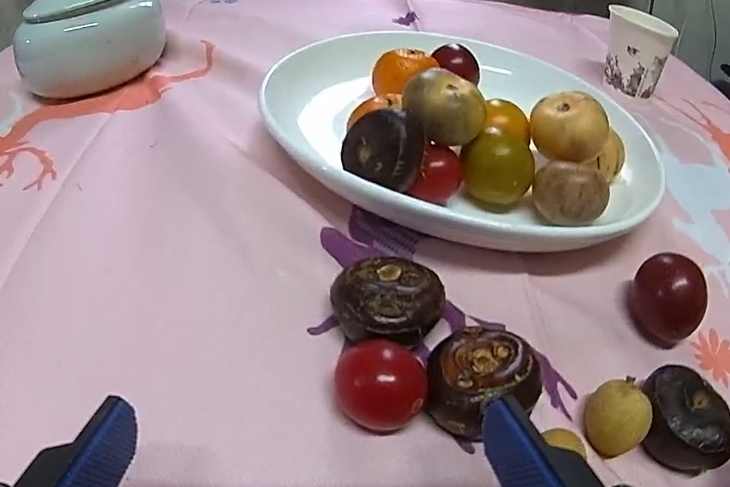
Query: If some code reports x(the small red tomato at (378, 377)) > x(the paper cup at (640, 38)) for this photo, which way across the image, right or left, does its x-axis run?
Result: Left.
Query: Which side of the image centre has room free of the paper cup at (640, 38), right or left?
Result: Left.
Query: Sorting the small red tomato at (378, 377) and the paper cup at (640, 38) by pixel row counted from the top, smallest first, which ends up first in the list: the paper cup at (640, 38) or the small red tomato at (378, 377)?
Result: The paper cup.
